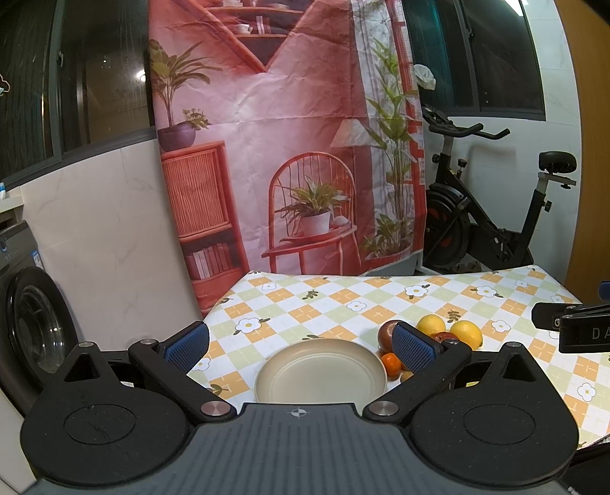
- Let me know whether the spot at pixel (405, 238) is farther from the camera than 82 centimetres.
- yes
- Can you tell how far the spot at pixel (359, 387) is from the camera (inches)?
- Approximately 15.5 inches.
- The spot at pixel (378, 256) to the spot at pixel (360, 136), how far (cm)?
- Somewhere around 58.3 centimetres.
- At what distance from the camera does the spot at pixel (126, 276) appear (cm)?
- Depth: 108.3 centimetres.
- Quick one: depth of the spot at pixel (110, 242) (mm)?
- Approximately 1015 millimetres.
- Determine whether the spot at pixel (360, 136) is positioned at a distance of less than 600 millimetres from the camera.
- no
